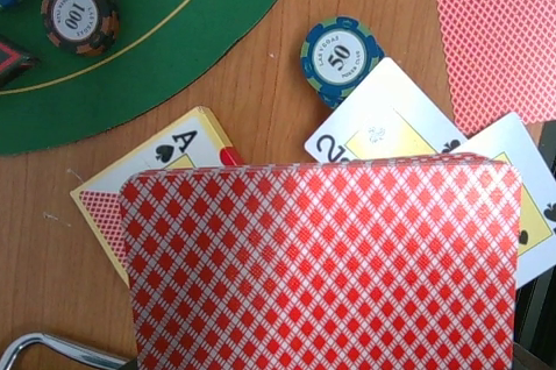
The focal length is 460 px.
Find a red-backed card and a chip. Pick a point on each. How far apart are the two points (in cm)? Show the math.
Red-backed card: pixel (322, 306), depth ≈ 7.3 cm
Chip: pixel (79, 13), depth ≈ 24.7 cm
Difference in the image plane ≈ 18.3 cm
Depth difference = 24.7 - 7.3 = 17.4 cm
Distance = √(difference in the image plane² + depth difference²) = √(18.3² + 17.4²) = 25.3 cm
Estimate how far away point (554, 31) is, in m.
0.24
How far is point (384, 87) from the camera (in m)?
0.23
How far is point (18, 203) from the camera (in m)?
0.28
